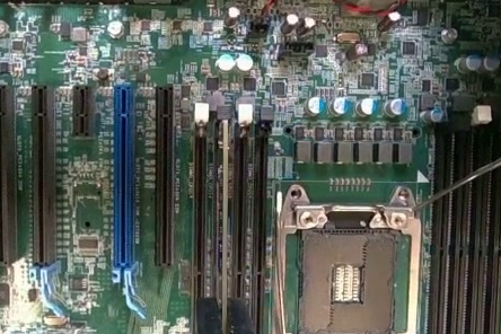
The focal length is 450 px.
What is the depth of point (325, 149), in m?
0.222
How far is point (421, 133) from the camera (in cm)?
22.8
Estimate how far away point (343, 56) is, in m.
0.225
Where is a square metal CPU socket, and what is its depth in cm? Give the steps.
Location: (348, 265)
Edges: (302, 284), (392, 286)
Apparent size = sqrt((392 - 302)**2 + (286 - 284)**2) = 90 px
Physical size ~ 4.8 cm
Distance = focal length * physical size / apparent size = 450 * 4.8 / 90 = 24.0 cm
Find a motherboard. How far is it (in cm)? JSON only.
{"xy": [116, 164], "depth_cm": 21.8}
